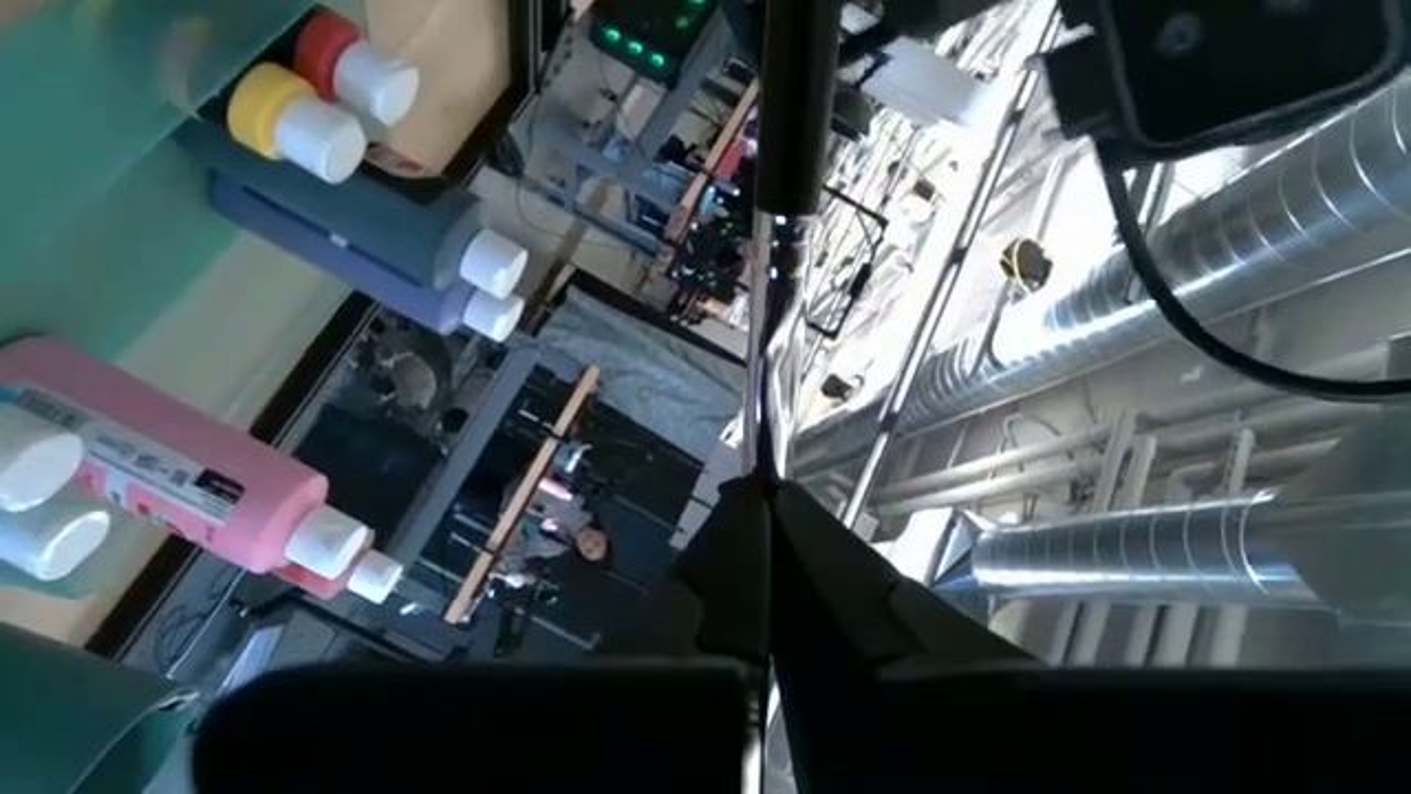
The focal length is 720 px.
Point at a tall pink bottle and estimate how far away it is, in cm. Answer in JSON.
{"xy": [173, 464], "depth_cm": 29.6}
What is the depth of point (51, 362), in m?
0.30
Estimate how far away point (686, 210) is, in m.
3.51
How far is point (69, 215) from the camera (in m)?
0.22
